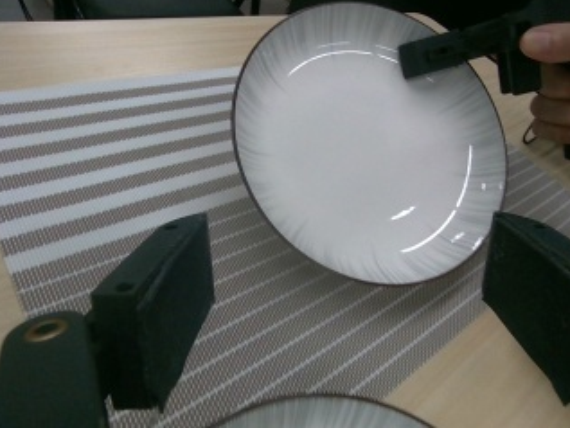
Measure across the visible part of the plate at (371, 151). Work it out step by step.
Real size ≈ 18.8 cm
Opposite edges: (260, 41), (477, 248)
Size in pixels = √((477 - 260)² + (248 - 41)²) = 300 px
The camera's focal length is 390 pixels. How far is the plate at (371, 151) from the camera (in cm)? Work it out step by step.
Depth = focal length × real size / size in pixels = 390 × 18.8 / 300 = 24.4 cm
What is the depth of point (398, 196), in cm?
26.0
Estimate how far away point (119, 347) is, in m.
0.06
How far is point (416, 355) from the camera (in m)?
0.23
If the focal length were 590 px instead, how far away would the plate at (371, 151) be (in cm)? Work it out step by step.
Depth = focal length × real size / size in pixels = 590 × 18.8 / 300 = 37.0 cm
